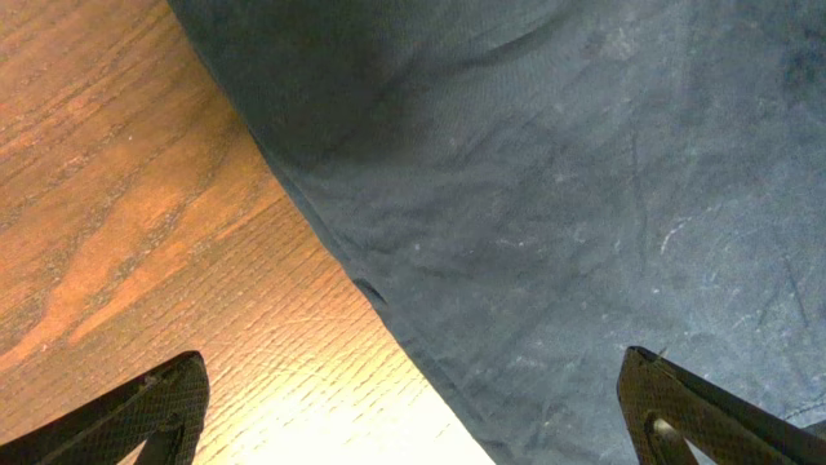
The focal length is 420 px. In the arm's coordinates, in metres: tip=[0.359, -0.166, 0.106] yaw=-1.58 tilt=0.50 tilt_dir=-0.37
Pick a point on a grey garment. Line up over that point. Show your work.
Grey garment: at (546, 156)
Going straight down, the gripper lands at: (366, 311)
Offset right in the image ≈ 0.088 m
Offset up in the image ≈ 0.077 m
Image right, in the arm's axes = (cos(yaw), sin(yaw)) = (cos(-1.58), sin(-1.58)) = (-0.009, -1.000)
Image up, in the arm's axes = (-sin(yaw), cos(yaw)) = (1.000, -0.009)
Move = offset right * image right + offset up * image up = 0.088 * (-0.009, -1.000) + 0.077 * (1.000, -0.009) = (0.076, -0.089) m
Goal = tip + move = (0.359, -0.166) + (0.076, -0.089) = (0.435, -0.255) m
Length of the move = sqrt(0.076^2 + (-0.089)^2) = 0.117 m
Already lined up (within 0.02 m)? 0.117 >= 0.02, so no
